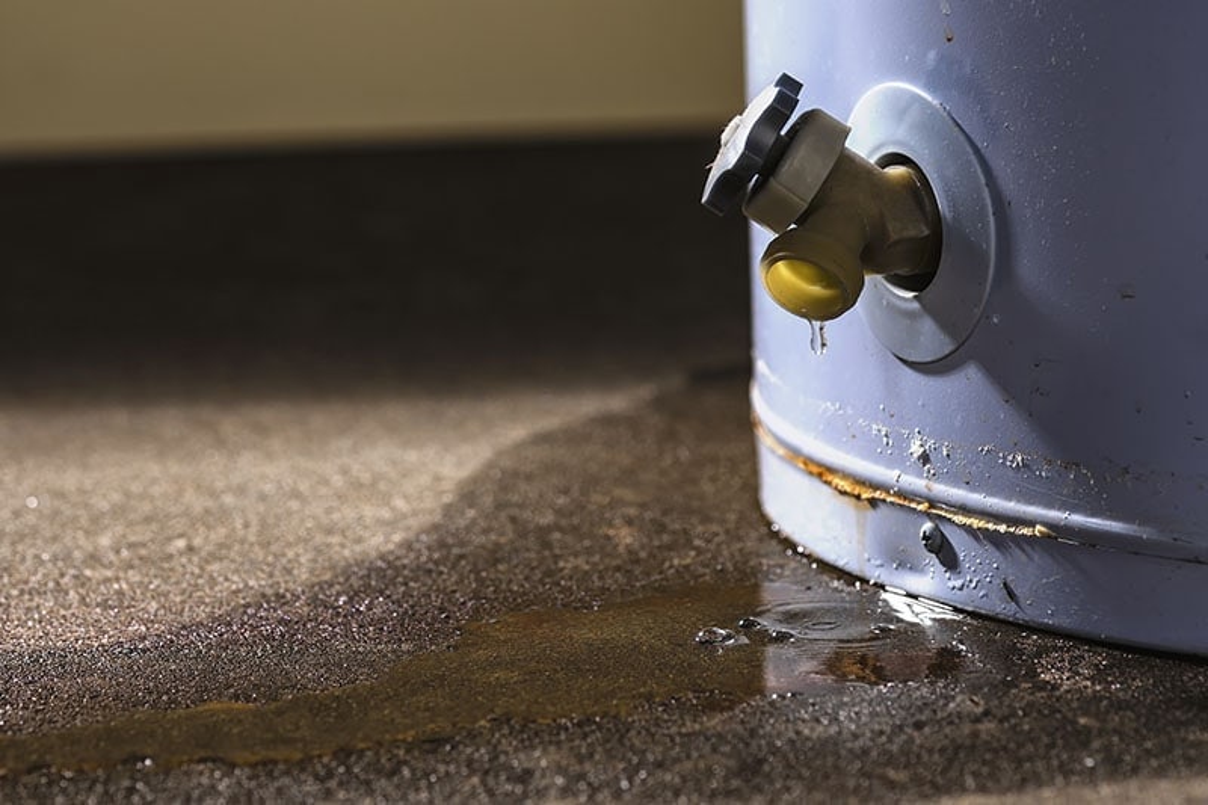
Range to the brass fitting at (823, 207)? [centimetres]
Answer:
72.5 cm
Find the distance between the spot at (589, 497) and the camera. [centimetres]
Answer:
90.8 cm
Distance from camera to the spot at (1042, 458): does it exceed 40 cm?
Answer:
yes
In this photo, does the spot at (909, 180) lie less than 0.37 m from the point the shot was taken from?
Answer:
no
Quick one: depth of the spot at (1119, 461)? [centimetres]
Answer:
70.9 cm
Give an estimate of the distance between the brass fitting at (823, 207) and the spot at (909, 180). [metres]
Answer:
0.032 m
